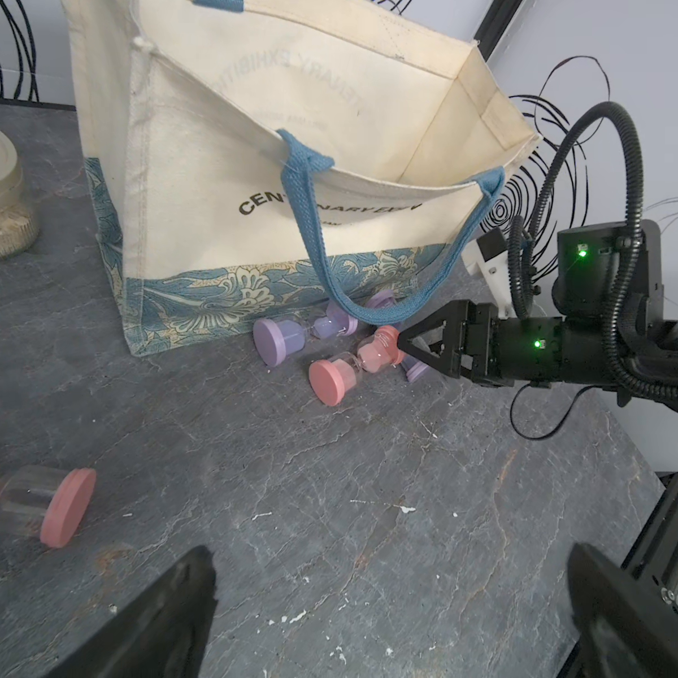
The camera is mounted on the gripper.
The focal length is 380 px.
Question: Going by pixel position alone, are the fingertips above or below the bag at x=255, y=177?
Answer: below

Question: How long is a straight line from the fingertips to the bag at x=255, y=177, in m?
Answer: 0.234

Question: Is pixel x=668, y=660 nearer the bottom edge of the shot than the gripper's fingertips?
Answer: yes

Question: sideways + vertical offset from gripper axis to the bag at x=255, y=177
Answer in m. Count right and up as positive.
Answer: [-0.088, 0.066]

